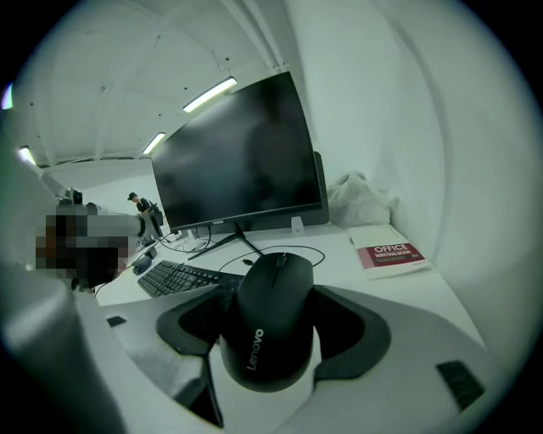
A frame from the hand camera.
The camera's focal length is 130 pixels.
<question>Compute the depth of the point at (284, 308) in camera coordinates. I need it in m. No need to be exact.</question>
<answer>0.08 metres</answer>
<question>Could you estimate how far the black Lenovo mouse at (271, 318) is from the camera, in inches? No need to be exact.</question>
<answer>3 inches</answer>
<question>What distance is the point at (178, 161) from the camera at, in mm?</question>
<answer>351 millimetres</answer>
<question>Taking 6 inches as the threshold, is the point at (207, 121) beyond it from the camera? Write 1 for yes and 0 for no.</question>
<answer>1</answer>
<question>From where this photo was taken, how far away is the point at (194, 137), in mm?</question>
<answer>313 millimetres</answer>
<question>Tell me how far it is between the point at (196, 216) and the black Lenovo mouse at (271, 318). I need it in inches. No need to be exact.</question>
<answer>17 inches</answer>
